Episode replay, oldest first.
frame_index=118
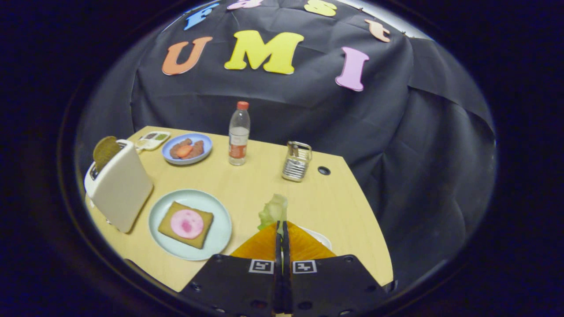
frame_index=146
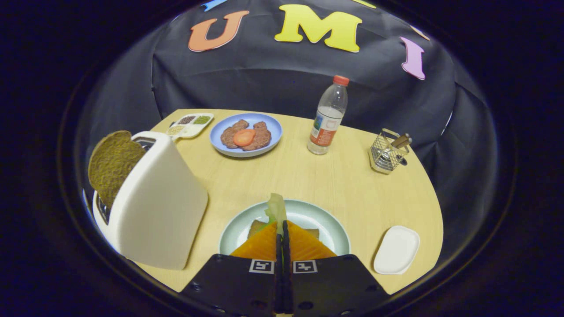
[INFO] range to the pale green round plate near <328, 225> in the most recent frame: 21 cm
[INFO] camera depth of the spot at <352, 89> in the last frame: 49 cm
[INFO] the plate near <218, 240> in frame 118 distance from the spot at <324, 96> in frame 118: 77 cm
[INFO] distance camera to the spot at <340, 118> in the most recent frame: 29 cm
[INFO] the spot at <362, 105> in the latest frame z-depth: 54 cm
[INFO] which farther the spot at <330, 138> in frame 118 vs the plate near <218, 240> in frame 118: the spot at <330, 138> in frame 118
